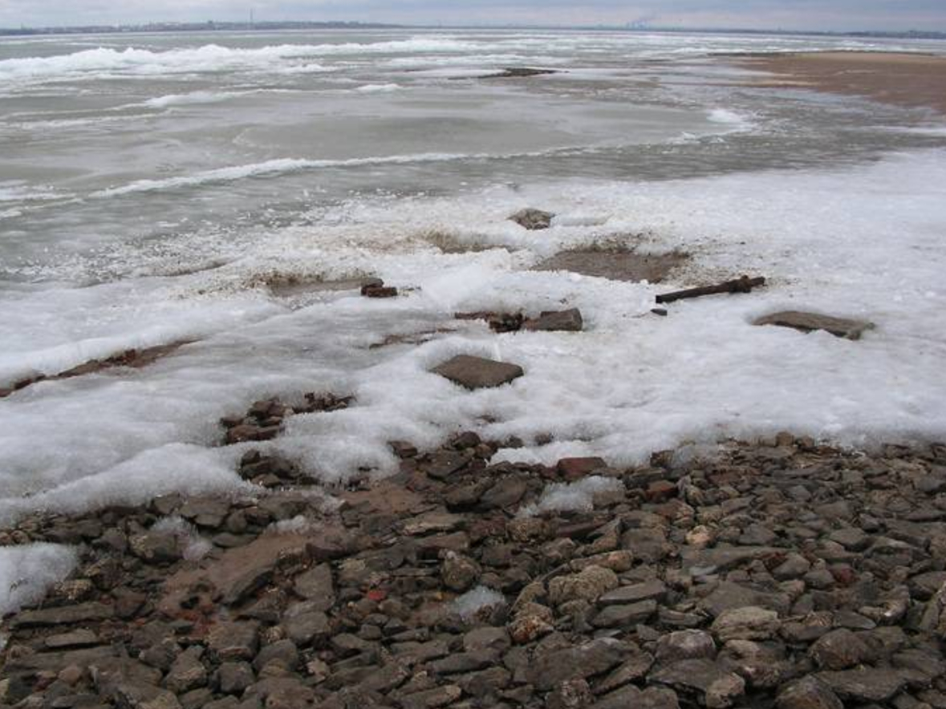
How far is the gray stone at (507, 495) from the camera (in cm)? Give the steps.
Edge pixels: (480, 503), (527, 485)
Actual size ≈ 28.4 cm
Apparent size = √((527 - 480)² + (503 - 485)²) = 50 px
Focal length ≈ 870 px
Depth = focal length · actual size / apparent size = 870 · 28.4 / 50 = 494.2 cm
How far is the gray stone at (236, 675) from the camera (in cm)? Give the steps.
Edge pixels: (213, 677), (255, 677)
Actual size ≈ 16.3 cm
Apparent size = 255 - 213 = 42 px
Depth = focal length · actual size / apparent size = 870 · 16.3 / 42 = 337.6 cm
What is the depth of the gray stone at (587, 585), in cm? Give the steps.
Edge pixels: (548, 598), (617, 575)
Actual size ≈ 32.2 cm
Apparent size = √((617 - 548)² + (598 - 575)²) = 73 px
Depth = focal length · actual size / apparent size = 870 · 32.2 / 73 = 383.8 cm
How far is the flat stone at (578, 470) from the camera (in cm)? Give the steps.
Edge pixels: (555, 472), (606, 463)
Actual size ≈ 30.5 cm
Apparent size = √((606 - 555)² + (472 - 463)²) = 52 px
Depth = focal length · actual size / apparent size = 870 · 30.5 / 52 = 510.3 cm
